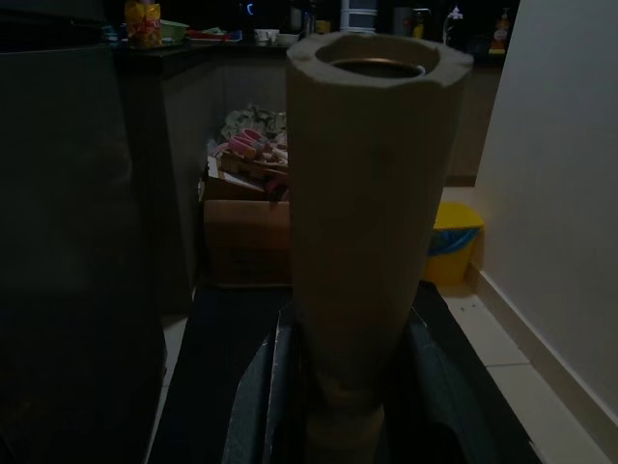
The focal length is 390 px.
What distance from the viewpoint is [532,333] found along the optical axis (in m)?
1.11

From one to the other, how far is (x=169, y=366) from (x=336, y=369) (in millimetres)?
1100

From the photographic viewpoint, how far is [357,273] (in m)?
0.06

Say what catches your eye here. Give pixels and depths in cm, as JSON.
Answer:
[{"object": "broom handle", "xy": [373, 233], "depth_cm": 6.1}]

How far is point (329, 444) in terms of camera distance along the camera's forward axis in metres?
0.09

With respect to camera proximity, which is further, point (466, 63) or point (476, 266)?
point (476, 266)

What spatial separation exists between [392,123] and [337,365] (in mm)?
47

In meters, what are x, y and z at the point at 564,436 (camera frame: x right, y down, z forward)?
(0.600, 0.490, 0.919)

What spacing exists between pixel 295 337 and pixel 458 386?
0.107 feet

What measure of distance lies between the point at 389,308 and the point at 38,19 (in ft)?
2.05

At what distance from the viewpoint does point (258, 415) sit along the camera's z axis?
67 millimetres

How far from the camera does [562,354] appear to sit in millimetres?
1011

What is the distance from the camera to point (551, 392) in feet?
3.37

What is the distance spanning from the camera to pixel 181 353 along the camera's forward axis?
1097mm

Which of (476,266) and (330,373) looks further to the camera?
(476,266)

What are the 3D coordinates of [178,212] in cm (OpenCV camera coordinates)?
(-35.4, -4.1, 106.7)

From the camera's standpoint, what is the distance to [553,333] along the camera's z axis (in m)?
1.04

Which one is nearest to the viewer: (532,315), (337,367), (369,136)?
(369,136)
